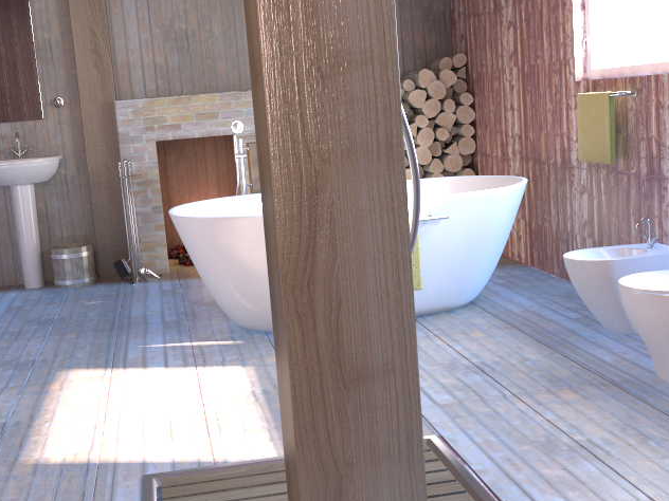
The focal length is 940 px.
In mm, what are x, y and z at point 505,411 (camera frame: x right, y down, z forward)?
(620, 586, 3443)

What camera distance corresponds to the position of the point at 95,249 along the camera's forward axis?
7.05 m

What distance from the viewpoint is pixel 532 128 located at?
5.93m

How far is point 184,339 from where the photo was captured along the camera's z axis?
4.88 metres

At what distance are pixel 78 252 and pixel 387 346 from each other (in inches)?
204

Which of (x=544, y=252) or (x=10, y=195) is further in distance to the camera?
(x=10, y=195)

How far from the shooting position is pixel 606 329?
4.47 metres

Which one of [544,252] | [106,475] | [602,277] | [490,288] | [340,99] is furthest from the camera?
[544,252]

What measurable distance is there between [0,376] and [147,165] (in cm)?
272

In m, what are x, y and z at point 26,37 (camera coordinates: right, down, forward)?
(-2.23, -1.55, 6.71)

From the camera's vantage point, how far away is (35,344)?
16.5 ft

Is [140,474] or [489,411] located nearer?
[140,474]

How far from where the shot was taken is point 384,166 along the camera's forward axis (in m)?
1.78

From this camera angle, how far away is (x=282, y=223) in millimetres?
1763

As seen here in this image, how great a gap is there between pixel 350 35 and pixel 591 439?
190cm

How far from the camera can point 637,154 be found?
466cm

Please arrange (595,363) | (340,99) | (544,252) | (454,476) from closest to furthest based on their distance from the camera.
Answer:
(340,99) < (454,476) < (595,363) < (544,252)

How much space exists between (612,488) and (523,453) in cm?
36

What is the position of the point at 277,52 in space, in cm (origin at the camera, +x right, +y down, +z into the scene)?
(-10, -36, 172)

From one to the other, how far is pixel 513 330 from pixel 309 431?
2898 mm

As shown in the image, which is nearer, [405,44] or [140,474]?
[140,474]

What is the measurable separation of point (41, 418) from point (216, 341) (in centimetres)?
120

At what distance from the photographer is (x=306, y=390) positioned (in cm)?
182
